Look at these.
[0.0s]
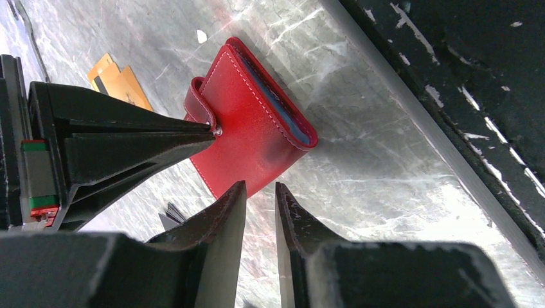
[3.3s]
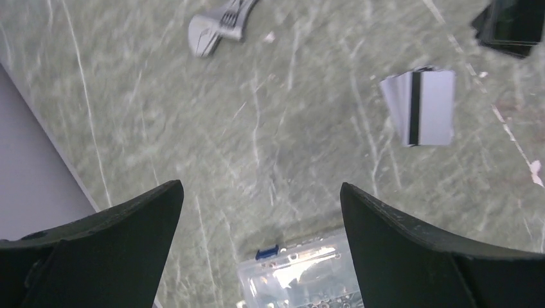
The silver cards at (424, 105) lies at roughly 32.3 centimetres from the camera.
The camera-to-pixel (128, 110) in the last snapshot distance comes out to 37.0 centimetres.
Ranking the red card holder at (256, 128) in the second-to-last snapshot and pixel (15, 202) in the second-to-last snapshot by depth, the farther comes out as the red card holder at (256, 128) in the second-to-last snapshot.
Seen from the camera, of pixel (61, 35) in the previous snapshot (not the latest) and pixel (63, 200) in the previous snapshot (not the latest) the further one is pixel (61, 35) in the previous snapshot (not the latest).
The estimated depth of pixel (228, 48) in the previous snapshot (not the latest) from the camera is 15.2 centimetres.
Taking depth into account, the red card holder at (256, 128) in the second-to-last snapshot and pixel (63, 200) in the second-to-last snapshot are 9.5 centimetres apart.
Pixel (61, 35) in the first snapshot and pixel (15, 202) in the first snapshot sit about 33.2 centimetres from each other.
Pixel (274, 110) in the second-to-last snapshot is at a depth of 14.8 centimetres.
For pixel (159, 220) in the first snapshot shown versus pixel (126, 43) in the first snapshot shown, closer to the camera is pixel (126, 43) in the first snapshot shown.
